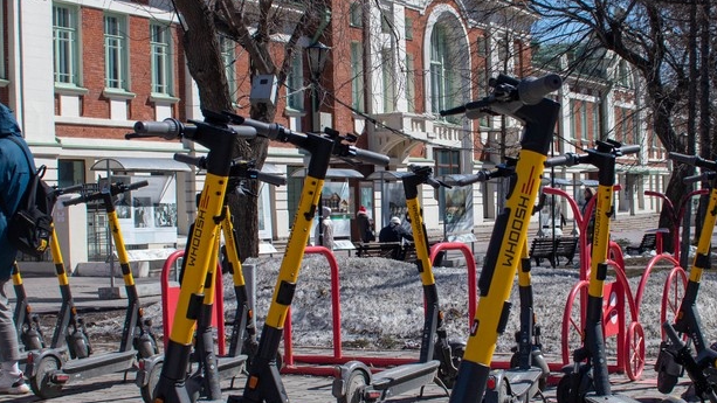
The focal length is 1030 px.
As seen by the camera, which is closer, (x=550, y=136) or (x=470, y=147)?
(x=550, y=136)

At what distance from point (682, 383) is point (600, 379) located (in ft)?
9.21

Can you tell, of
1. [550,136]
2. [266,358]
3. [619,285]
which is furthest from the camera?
[619,285]

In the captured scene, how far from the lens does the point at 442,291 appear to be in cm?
1223

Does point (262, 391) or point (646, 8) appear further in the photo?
point (646, 8)

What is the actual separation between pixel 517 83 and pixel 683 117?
21732 millimetres

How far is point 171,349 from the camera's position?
166 inches

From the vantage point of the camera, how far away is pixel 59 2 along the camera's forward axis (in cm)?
2986

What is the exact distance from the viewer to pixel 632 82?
85.6ft

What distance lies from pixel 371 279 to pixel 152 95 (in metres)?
21.2

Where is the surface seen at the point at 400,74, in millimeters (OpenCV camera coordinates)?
(856, -2544, 20669)

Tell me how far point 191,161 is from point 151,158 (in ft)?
77.6

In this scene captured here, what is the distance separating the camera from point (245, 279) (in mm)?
8656

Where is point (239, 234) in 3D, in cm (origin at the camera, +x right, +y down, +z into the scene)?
(-154, 43, 1347)

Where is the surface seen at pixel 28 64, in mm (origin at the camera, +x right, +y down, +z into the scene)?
(-8941, -3707, 28757)

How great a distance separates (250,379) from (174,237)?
21.4 m

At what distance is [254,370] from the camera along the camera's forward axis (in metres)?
4.60

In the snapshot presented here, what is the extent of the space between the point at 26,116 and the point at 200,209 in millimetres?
25670

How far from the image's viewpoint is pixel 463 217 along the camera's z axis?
1134 inches

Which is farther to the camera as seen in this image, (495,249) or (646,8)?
(646,8)

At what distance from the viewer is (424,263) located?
715 cm

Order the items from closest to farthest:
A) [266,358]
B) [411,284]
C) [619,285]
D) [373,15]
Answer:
[266,358]
[619,285]
[411,284]
[373,15]

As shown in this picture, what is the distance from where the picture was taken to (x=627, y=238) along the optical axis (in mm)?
39785
